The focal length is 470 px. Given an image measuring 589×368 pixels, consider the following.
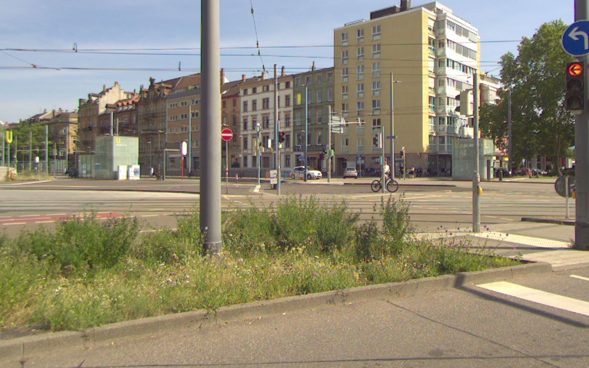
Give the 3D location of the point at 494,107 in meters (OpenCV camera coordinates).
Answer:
(26.99, -9.91, 62.64)

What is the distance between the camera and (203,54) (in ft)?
20.3

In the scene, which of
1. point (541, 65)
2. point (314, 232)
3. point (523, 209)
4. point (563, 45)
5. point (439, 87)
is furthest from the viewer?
point (439, 87)

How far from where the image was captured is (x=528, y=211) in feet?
44.2

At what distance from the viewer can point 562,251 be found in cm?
757

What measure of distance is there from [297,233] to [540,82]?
63.2 metres

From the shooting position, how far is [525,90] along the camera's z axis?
2393 inches

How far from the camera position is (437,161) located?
6928 centimetres

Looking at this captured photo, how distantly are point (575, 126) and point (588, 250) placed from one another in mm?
71484

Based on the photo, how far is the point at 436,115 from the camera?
68.0m

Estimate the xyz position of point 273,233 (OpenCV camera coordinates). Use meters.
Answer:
(-0.33, 0.77, 7.72)

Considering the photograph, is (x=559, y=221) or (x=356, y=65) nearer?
(x=559, y=221)

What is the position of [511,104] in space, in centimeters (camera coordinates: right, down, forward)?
(2900, -1025, 6207)

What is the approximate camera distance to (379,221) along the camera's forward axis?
7261 mm

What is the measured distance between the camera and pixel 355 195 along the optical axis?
21143 millimetres

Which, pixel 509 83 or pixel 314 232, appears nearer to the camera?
pixel 314 232

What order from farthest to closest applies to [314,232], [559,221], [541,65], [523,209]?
[541,65]
[523,209]
[559,221]
[314,232]

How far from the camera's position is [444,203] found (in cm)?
1706

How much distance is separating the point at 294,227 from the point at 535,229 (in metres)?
6.02

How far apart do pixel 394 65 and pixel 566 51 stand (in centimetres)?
6146

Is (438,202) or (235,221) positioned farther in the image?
(438,202)

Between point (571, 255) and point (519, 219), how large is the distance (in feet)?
17.1

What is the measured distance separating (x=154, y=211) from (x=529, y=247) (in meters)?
10.1
